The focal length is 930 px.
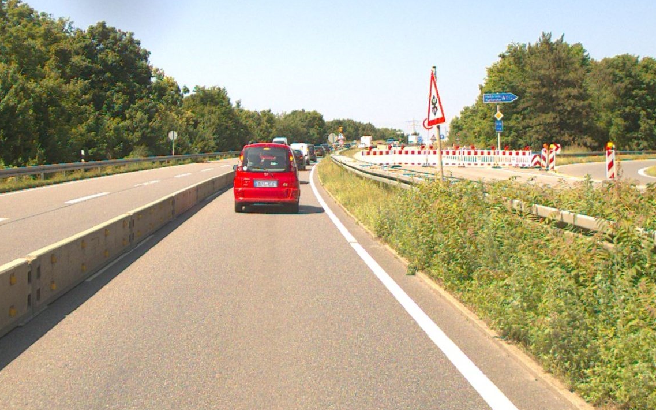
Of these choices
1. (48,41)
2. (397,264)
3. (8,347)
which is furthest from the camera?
(48,41)

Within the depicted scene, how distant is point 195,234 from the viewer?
1681 cm

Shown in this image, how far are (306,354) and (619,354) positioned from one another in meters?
2.36

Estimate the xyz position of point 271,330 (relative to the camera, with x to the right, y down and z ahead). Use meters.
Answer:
(-0.48, 1.01, 8.00)

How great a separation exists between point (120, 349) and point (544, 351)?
3157mm

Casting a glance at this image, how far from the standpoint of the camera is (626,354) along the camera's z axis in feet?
19.1

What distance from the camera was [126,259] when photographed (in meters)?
12.9

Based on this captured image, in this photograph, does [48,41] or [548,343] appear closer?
[548,343]

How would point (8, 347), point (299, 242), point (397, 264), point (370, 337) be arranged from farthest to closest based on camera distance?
point (299, 242)
point (397, 264)
point (370, 337)
point (8, 347)

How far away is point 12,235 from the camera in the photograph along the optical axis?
1589 cm

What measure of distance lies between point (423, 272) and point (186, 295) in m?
3.19

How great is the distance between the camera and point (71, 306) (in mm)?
8917

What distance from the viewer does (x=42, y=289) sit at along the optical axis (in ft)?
28.6

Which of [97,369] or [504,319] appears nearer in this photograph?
[97,369]

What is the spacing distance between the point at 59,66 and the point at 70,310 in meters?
61.2

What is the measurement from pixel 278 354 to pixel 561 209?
357 centimetres

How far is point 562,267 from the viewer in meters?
7.11

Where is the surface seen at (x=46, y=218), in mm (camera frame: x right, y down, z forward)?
(-6126, 287, 20033)

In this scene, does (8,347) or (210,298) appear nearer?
(8,347)

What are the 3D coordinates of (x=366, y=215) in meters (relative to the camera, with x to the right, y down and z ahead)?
(0.79, 0.20, 19.51)

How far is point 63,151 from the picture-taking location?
5699cm

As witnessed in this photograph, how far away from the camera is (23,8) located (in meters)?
76.0

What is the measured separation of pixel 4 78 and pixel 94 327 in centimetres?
4245
